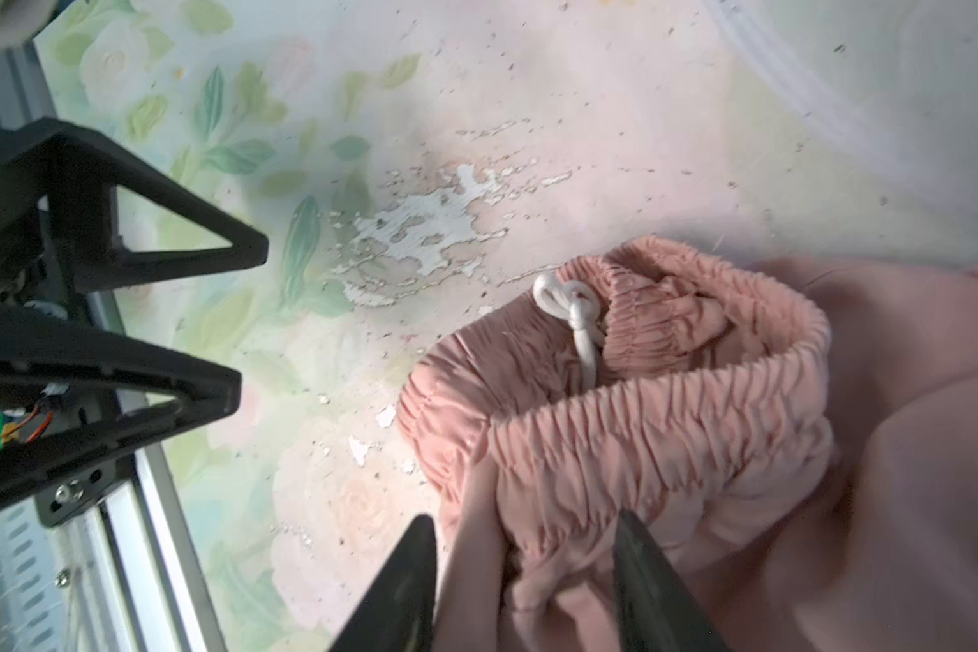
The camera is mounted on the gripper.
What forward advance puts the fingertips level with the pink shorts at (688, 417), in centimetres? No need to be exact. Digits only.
3
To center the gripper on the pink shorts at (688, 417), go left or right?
right
